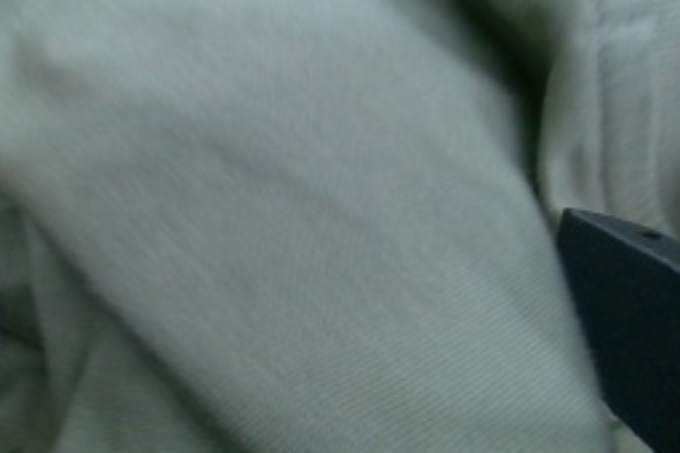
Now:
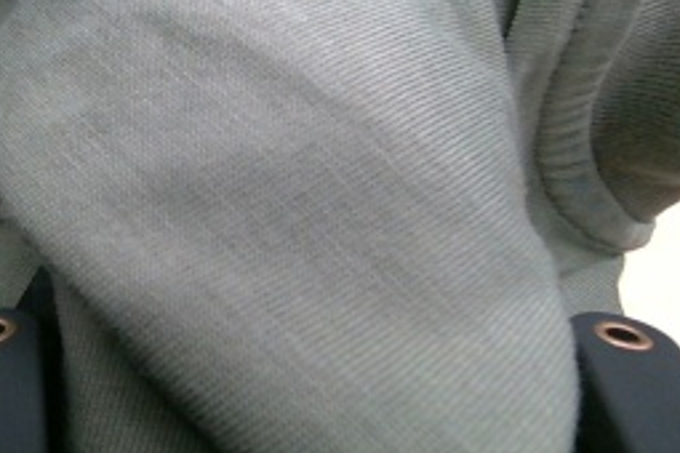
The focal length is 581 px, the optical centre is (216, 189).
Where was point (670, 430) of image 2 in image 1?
on the gripper
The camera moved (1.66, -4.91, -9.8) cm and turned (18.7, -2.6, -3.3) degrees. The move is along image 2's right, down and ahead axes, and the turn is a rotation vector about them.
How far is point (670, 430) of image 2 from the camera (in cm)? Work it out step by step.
In image 1: it moves with the camera, so can't triangulate
Depth by eye ≈ 5.7 cm
